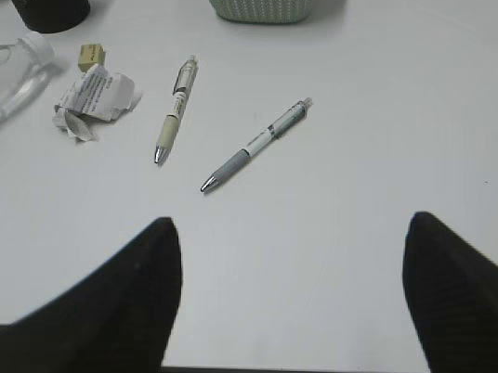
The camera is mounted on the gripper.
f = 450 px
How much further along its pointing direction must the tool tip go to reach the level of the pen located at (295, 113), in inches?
12.4
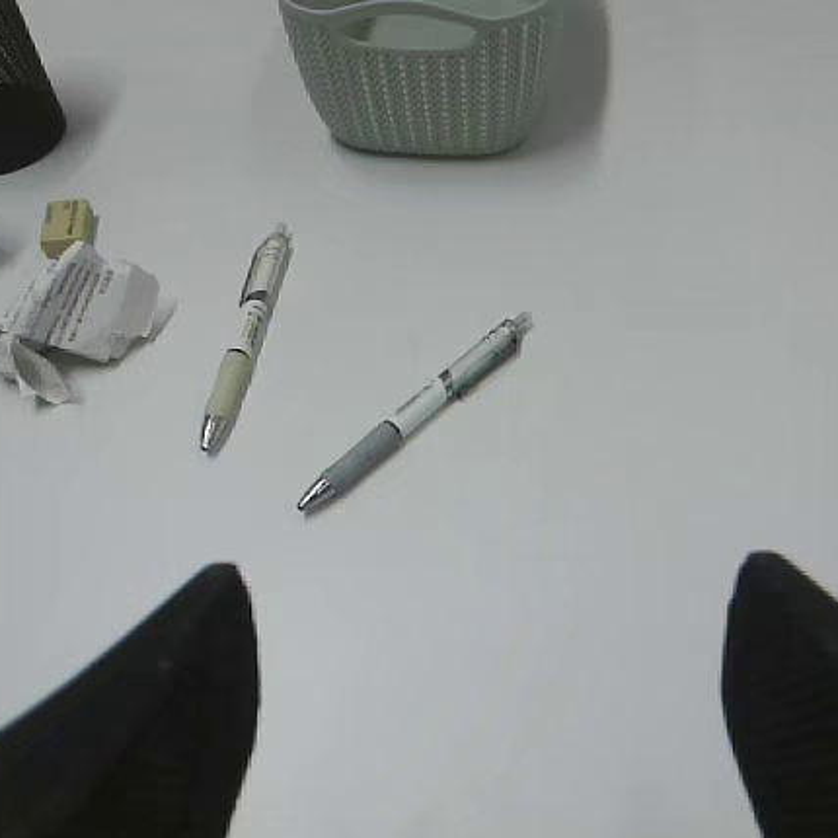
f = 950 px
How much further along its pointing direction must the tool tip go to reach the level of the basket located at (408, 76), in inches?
16.4
